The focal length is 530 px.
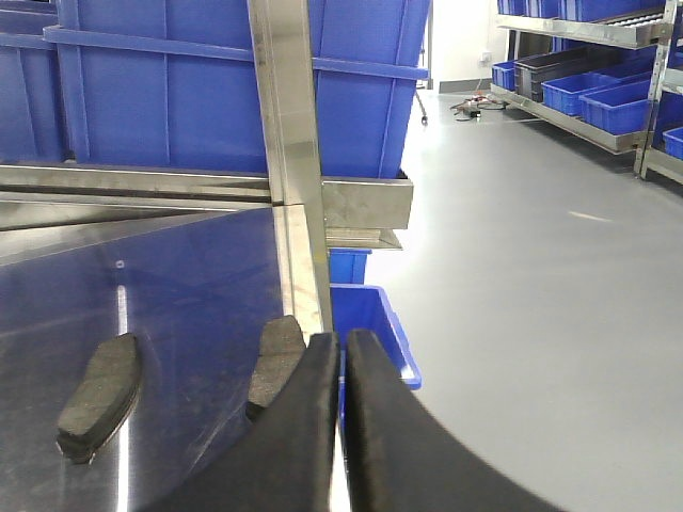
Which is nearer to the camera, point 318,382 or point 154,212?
point 318,382

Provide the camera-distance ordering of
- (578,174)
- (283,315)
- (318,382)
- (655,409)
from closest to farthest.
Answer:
1. (318,382)
2. (283,315)
3. (655,409)
4. (578,174)

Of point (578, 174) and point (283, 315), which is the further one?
point (578, 174)

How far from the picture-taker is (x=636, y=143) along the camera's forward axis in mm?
2886

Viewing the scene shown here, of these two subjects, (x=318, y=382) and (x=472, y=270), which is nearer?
(x=318, y=382)

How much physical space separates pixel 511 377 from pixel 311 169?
1.157 meters

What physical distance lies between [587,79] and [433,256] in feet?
6.548

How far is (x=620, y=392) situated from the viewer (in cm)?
146.6

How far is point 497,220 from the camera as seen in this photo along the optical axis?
250.7cm

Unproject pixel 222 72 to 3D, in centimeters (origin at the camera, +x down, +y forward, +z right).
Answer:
(-21.4, 67.1, -15.0)

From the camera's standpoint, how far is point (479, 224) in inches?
97.72

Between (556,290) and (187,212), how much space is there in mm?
1630

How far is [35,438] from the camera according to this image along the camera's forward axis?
32.3 cm

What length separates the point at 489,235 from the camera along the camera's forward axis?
7.794 ft

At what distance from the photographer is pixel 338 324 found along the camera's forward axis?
131.6 centimetres

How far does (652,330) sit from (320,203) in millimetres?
1508

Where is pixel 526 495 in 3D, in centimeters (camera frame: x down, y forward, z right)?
(3.0, 6.1, 2.2)

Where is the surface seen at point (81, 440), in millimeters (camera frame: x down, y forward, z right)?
(116, 308, -150)

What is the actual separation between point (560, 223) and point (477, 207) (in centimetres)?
40.0

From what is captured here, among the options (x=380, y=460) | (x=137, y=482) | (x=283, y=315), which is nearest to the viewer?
(x=380, y=460)

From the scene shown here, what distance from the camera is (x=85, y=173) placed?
0.663 meters

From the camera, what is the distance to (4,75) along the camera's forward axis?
0.681 metres

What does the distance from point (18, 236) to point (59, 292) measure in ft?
0.584
